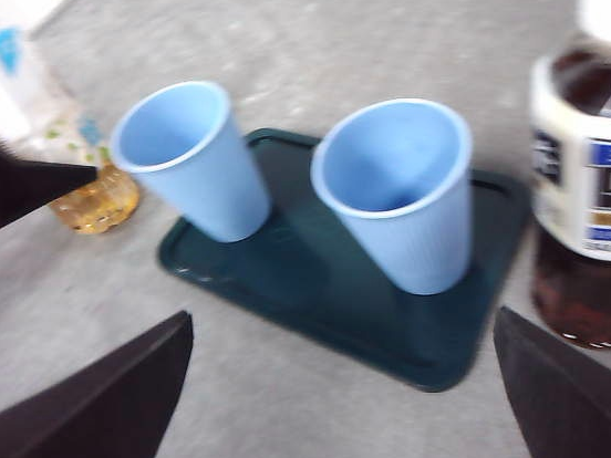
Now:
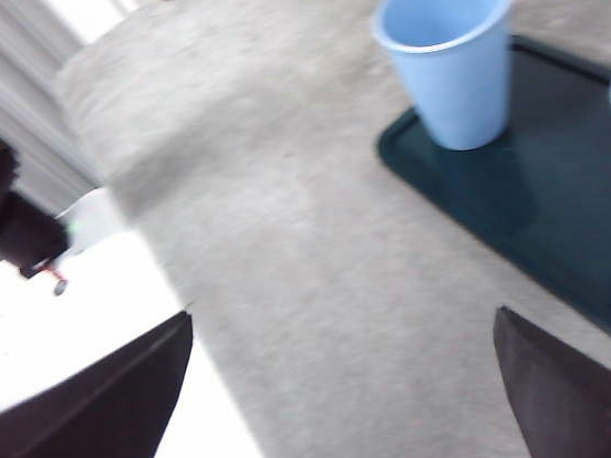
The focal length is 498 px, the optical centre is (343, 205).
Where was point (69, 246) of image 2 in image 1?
out of view
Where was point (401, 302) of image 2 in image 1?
[207, 407]
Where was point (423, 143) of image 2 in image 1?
[202, 243]
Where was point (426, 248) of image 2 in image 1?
[223, 344]
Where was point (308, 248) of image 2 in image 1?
hidden
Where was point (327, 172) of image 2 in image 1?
[113, 295]
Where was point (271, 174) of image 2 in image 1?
[53, 314]
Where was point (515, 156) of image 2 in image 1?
[284, 235]
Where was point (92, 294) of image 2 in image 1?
out of view
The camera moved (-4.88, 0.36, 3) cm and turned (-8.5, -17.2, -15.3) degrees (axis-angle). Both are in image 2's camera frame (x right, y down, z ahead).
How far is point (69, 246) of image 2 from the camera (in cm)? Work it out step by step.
Same point in image 1: out of view, so can't triangulate
Depth by eye: about 48.2 cm
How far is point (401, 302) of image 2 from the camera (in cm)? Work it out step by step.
Same point in image 1: (207, 407)
Lens distortion: small
Without the rotation = (207, 407) rotated by (8.5, 17.2, 15.3) degrees = (326, 299)
Shift in x = 326 - 401 = -75 px
Pixels from centre = 326 - 343 = -17 px
Depth = (focal length * move right - pixels from centre * move ahead) / shift = (498 * (-4.88) - (-17) * 3) / (-75) = (-2430.24 - (-51)) / (-75) = -2379.24 / (-75) = 31.7 cm
